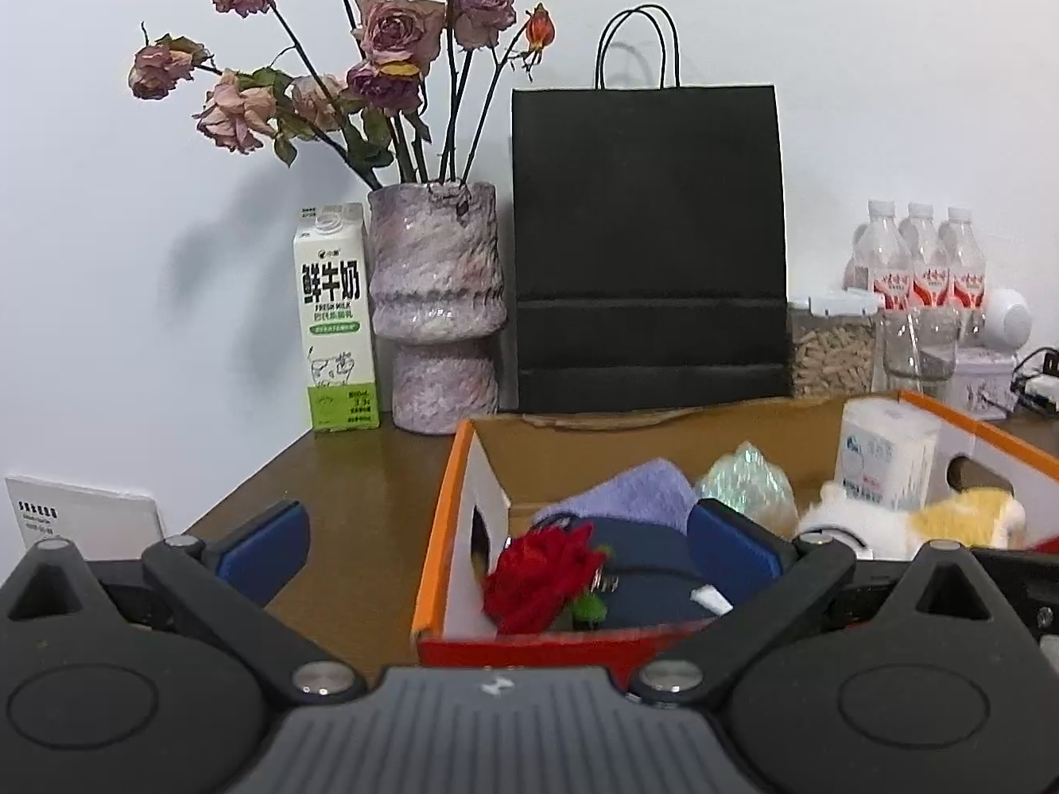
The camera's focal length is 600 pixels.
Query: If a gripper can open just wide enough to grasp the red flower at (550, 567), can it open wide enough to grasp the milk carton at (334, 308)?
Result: no
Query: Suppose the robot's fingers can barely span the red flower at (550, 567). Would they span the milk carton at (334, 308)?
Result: no
